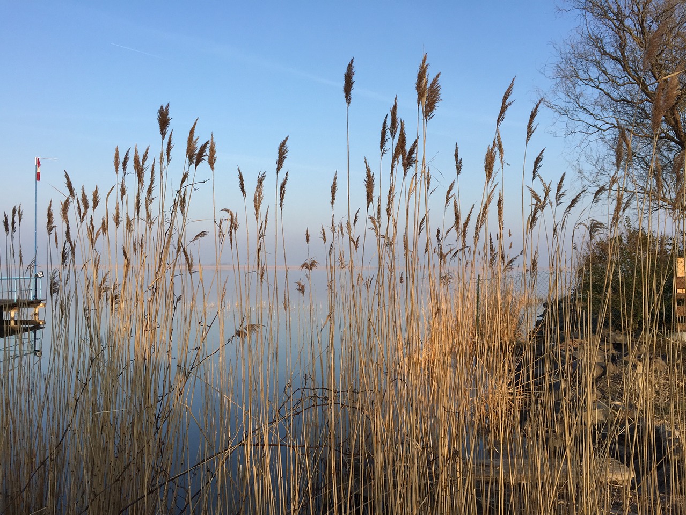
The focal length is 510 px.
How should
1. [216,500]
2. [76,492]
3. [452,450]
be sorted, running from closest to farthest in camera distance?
[452,450]
[76,492]
[216,500]

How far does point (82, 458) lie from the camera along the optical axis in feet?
6.01

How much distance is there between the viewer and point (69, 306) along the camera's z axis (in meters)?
2.29

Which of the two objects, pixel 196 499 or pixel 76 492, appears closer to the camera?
pixel 76 492

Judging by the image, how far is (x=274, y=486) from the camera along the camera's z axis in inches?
103

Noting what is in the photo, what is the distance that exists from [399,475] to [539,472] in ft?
1.49

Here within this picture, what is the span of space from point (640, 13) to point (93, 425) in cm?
1051

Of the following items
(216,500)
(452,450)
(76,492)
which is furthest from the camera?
(216,500)

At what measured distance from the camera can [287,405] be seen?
212 cm

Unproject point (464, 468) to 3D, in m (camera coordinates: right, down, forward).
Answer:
(0.44, 0.77, 1.85)

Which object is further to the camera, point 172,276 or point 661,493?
point 661,493

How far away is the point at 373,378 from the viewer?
1761 mm

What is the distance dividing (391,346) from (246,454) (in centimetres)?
65

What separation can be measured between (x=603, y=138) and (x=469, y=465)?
1011 centimetres

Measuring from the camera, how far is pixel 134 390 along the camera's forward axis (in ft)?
6.15

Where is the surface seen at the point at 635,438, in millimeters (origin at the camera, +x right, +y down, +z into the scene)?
(931, 575, 1607)

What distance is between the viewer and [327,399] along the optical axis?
1980 millimetres

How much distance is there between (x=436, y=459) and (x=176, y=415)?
3.31ft

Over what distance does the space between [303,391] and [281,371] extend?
119 inches

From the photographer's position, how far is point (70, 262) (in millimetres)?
2342

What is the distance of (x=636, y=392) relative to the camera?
2.32m

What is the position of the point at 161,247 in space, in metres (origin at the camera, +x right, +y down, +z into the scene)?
(-0.72, -0.04, 2.00)
